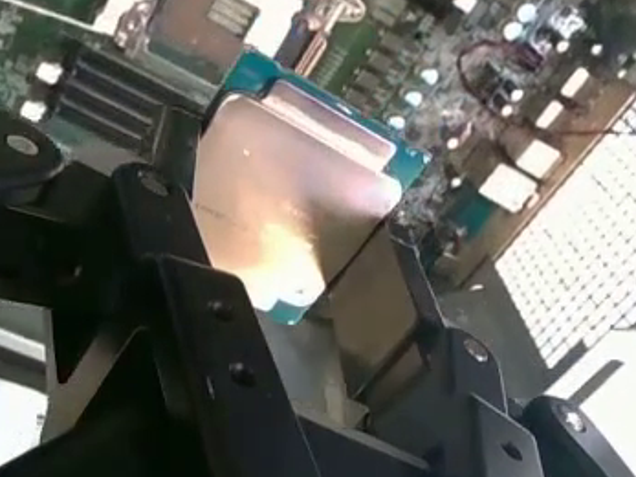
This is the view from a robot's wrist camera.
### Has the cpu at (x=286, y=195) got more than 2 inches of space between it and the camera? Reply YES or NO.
YES

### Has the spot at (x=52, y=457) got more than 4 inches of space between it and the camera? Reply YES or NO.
NO

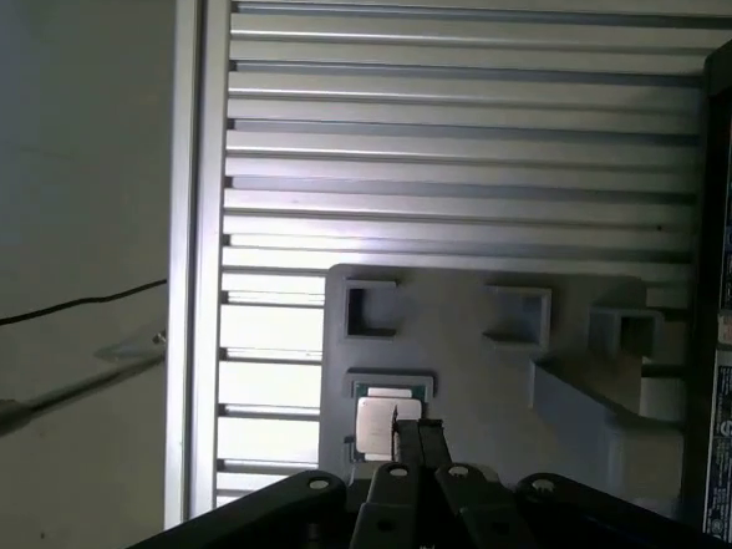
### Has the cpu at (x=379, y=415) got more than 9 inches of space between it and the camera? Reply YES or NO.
YES

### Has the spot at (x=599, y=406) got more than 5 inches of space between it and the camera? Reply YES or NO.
YES

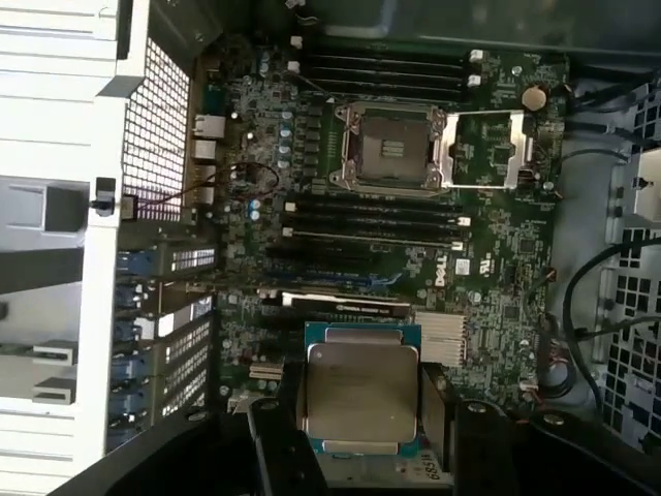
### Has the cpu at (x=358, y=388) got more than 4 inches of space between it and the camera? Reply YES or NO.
YES

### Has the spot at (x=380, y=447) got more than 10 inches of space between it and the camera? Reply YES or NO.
NO

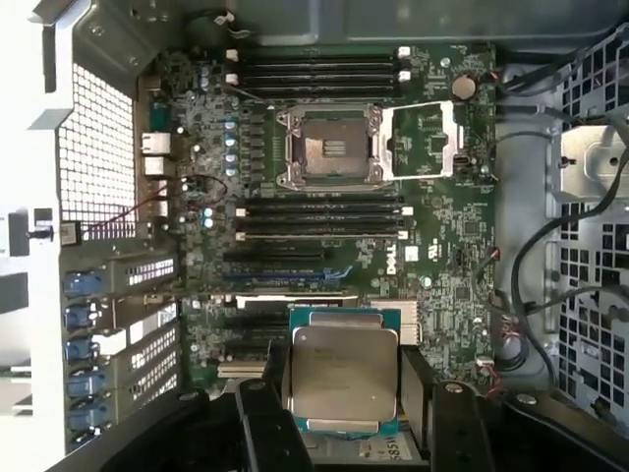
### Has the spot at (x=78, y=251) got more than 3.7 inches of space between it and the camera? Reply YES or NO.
YES

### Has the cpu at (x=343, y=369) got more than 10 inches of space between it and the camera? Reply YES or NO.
NO

